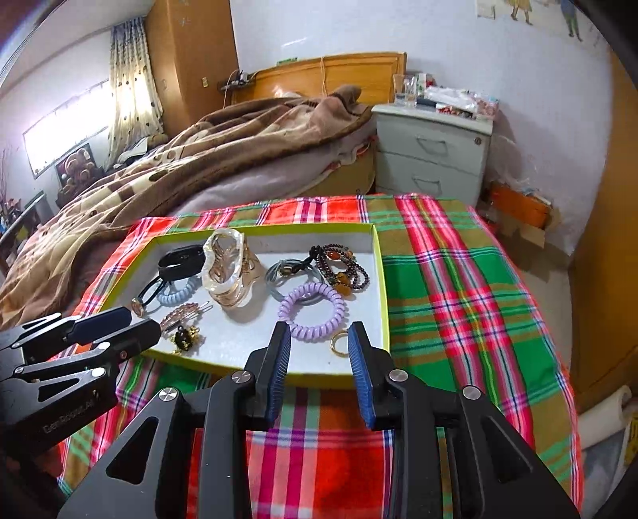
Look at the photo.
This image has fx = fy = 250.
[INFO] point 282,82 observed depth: 1.25 meters
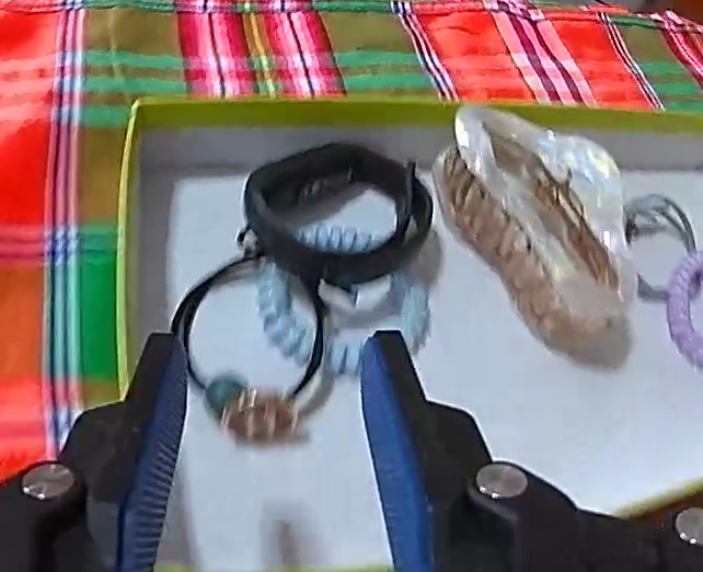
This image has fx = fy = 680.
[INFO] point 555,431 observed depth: 0.21 meters
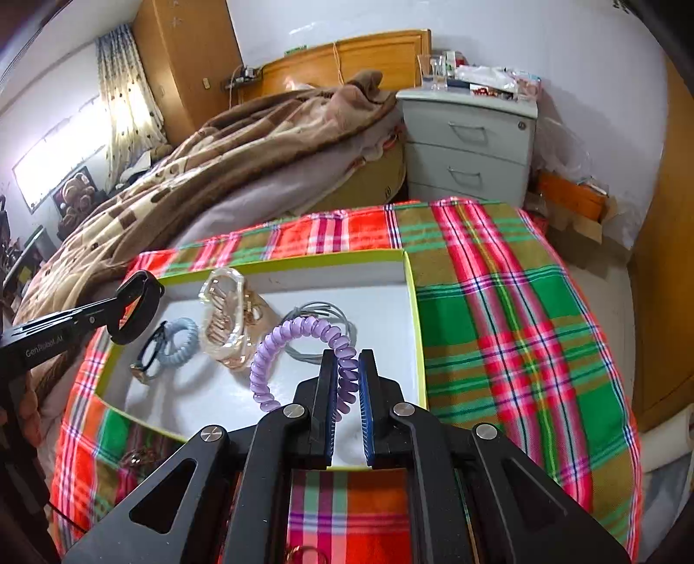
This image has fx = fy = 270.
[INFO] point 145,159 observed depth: 1.57 meters
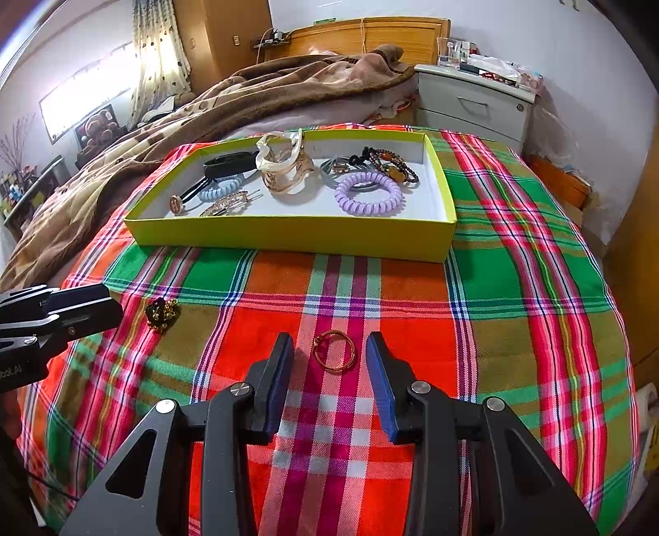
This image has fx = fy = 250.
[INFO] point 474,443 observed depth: 0.06 meters
